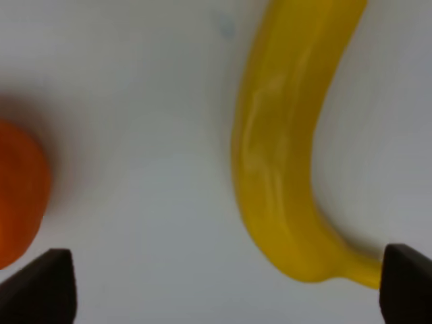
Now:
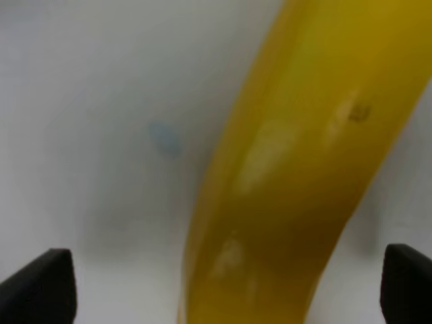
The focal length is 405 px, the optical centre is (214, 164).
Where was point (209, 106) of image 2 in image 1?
[242, 10]
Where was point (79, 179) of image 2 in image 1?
[155, 61]
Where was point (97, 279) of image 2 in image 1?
[161, 137]
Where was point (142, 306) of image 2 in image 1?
[189, 160]
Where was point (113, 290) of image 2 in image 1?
[171, 147]
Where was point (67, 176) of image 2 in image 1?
[148, 58]
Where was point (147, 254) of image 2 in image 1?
[195, 119]
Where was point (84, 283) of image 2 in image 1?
[151, 140]
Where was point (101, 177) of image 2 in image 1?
[170, 59]
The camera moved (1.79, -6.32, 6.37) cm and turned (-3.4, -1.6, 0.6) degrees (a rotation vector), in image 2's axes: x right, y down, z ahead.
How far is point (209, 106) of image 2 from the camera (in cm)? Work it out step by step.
Same point in image 1: (242, 10)
Lens distortion: small
Corrected for the turn = (242, 10) rotated by (3.4, 1.6, -0.6) degrees = (252, -19)
Shift in y = -19 - 106 = -125 px
Pixels from centre = -19 - 164 = -183 px
Depth = (focal length * move down - pixels from centre * move ahead) / shift = (405 * (-6.32) - (-183) * 6.37) / (-125) = (-2559.6 - (-1165.71)) / (-125) = -1393.89 / (-125) = 11.2 cm
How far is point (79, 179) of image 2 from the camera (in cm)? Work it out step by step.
Same point in image 1: (155, 61)
Lens distortion: small
Corrected for the turn = (155, 61) rotated by (3.4, 1.6, -0.6) degrees = (164, 36)
Shift in y = 36 - 179 = -143 px
Pixels from centre = 36 - 164 = -128 px
Depth = (focal length * move down - pixels from centre * move ahead) / shift = (405 * (-6.32) - (-128) * 6.37) / (-143) = (-2559.6 - (-815.36)) / (-143) = -1744.24 / (-143) = 12.2 cm
